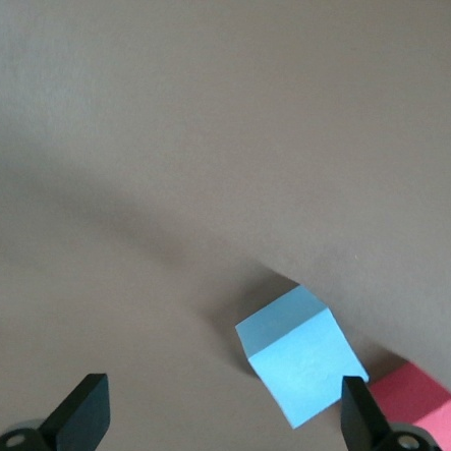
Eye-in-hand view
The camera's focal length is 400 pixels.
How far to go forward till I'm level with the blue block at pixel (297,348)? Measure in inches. 3
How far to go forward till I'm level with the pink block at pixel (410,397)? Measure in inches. 5
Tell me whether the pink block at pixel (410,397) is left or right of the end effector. right
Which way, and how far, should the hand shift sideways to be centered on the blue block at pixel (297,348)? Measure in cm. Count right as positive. 4
